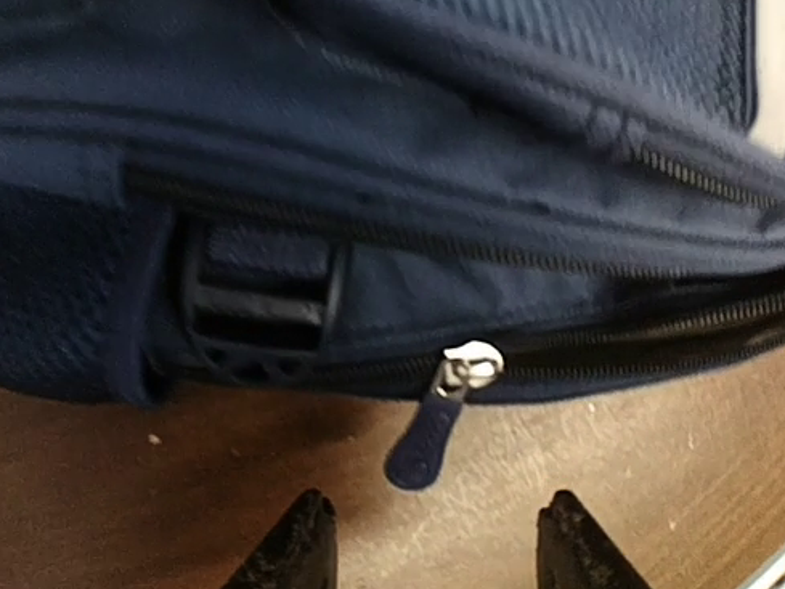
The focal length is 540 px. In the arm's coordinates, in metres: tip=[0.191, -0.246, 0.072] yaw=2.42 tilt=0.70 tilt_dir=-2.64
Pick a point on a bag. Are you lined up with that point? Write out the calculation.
Bag: pixel (312, 113)
Spot straight below the gripper: (401, 483)
Offset right in the picture ≈ -0.026 m
Offset up in the picture ≈ 0.065 m
Picture right, in the arm's axes = (cos(yaw), sin(yaw)) = (cos(2.42), sin(2.42)) = (-0.751, 0.661)
Picture up, in the arm's axes = (-sin(yaw), cos(yaw)) = (-0.661, -0.751)
Move = offset right × picture right + offset up × picture up = -0.026 × (-0.751, 0.661) + 0.065 × (-0.661, -0.751) = (-0.023, -0.066) m
Goal = tip + move = (0.191, -0.246) + (-0.023, -0.066) = (0.168, -0.312) m
Length of the move = √((-0.023)² + (-0.066)²) = 0.070 m
Lined up (within 0.02 m)? 0.070 ≥ 0.02, so no
